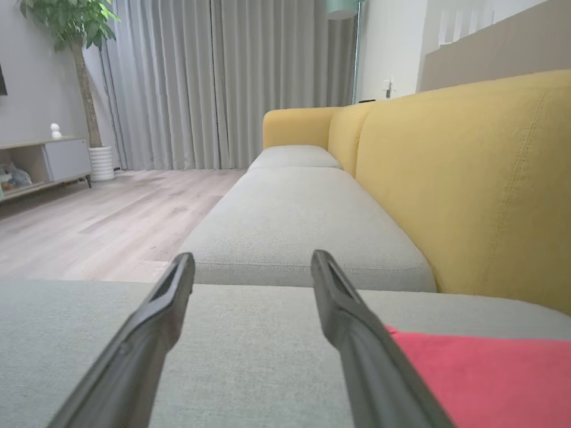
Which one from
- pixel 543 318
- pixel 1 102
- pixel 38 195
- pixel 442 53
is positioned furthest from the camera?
pixel 38 195

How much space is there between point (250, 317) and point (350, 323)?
0.293m

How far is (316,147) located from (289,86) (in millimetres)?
1293

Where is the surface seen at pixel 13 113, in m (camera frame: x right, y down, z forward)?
(-2.266, -0.857, 2.205)

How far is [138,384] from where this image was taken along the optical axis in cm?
5.8

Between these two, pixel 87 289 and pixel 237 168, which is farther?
pixel 237 168

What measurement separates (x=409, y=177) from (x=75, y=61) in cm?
338.9

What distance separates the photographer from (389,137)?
1053mm

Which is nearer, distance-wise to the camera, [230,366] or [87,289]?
[230,366]

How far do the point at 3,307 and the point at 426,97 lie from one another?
3.484 ft

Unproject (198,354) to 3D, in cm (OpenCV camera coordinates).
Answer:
(-8.7, 14.3, 27.8)

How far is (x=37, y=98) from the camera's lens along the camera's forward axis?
2449mm

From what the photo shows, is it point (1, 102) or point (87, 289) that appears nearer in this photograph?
point (87, 289)

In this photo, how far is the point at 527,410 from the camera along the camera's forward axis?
18.4cm

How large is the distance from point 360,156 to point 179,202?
55.47 inches

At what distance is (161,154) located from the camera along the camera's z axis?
144.17 inches

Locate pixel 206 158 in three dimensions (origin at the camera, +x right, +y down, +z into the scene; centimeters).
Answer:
(-100.3, -70.3, 366.4)

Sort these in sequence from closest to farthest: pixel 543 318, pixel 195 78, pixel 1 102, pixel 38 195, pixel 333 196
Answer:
pixel 543 318 < pixel 333 196 < pixel 1 102 < pixel 38 195 < pixel 195 78

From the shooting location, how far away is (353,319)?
0.077 meters

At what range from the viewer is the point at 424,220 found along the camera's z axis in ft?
2.351

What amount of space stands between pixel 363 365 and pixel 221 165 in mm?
3783

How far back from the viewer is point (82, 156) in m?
2.581

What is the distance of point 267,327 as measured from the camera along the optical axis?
0.329 meters
